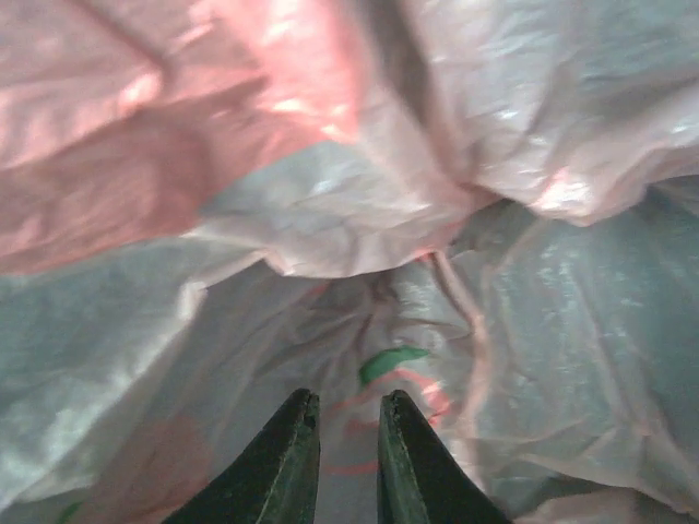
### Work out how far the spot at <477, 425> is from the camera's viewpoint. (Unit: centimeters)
About 16.3 cm.

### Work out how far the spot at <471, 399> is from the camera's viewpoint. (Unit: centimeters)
About 16.4 cm.

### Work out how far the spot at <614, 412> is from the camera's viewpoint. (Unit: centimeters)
About 14.6 cm.

